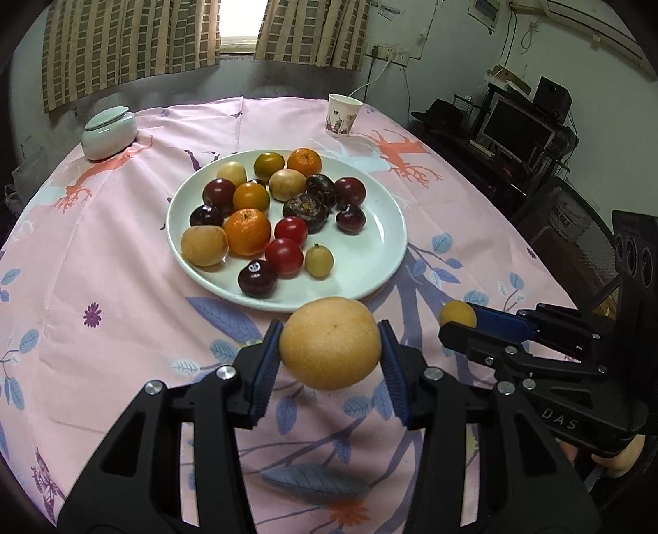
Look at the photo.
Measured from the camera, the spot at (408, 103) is 118 cm away.
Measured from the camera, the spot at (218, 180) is 25 cm away.
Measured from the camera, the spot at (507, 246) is 33 cm away.
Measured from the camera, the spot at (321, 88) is 101 cm away.
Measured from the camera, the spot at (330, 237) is 27 cm away.
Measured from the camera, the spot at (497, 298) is 26 cm away.
